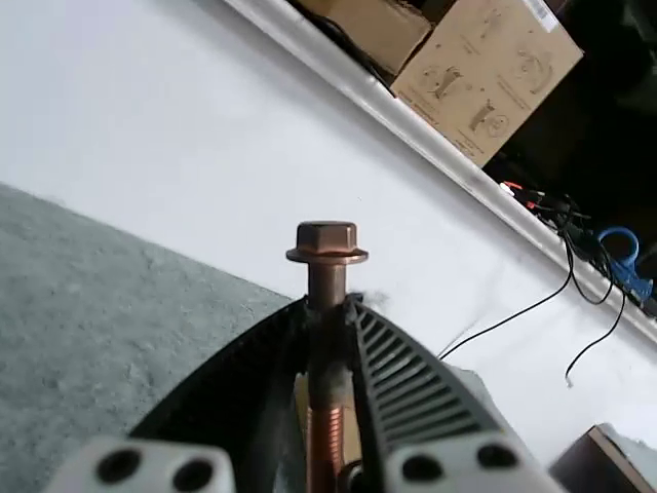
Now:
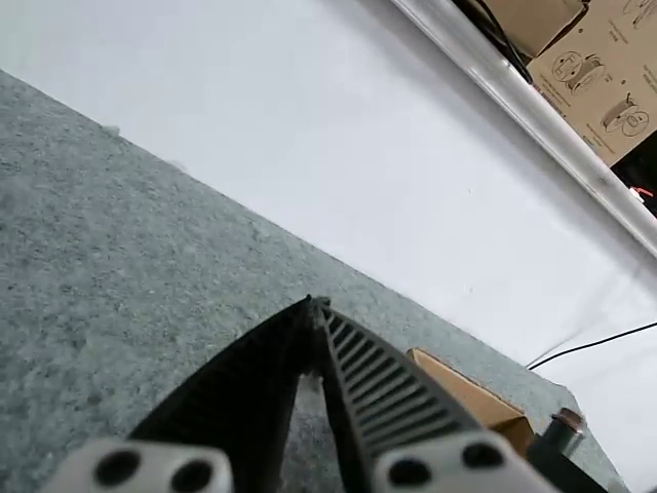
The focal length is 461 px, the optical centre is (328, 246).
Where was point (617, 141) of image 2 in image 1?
[485, 142]
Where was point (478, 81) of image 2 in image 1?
[351, 98]
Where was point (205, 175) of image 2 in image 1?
[88, 207]
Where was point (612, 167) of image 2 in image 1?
[484, 166]
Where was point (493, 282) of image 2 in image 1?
[394, 283]
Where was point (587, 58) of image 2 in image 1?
[448, 70]
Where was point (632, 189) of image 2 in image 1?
[503, 184]
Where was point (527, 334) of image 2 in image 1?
[432, 326]
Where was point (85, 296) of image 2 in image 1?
out of view
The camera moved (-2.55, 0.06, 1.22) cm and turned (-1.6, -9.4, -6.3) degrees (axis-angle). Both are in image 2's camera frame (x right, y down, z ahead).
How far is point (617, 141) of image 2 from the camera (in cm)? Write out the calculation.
Match in image 1: (485, 142)
Lens distortion: small
Without the rotation = (485, 142) rotated by (1.6, 9.4, 6.3) degrees = (589, 144)
Disparity in x = 589 - 617 = -28 px
Pixels from centre = 589 - 328 = 261 px
Depth = (focal length * move right - pixels from centre * move ahead) / disparity = (461 * (-2.55) - 261 * 1.22) / (-28) = (-1175.55 - 318.42) / (-28) = -1493.97 / (-28) = 53.4 cm
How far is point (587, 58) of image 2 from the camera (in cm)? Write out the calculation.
Match in image 1: (448, 70)
Lens distortion: small
Without the rotation = (448, 70) rotated by (1.6, 9.4, 6.3) degrees = (556, 63)
Disparity in x = 556 - 587 = -31 px
Pixels from centre = 556 - 328 = 228 px
Depth = (focal length * move right - pixels from centre * move ahead) / disparity = (461 * (-2.55) - 228 * 1.22) / (-31) = (-1175.55 - 278.16) / (-31) = -1453.71 / (-31) = 46.9 cm
